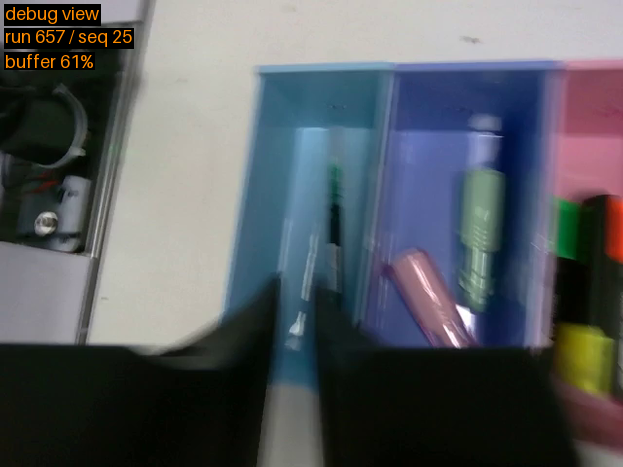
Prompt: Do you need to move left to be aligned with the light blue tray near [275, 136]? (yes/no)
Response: yes

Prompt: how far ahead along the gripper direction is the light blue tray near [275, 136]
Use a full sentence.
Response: Ignoring sideways offset, the light blue tray near [275, 136] is ahead of the fingertips along the gripper's pointing direction by 123 mm.

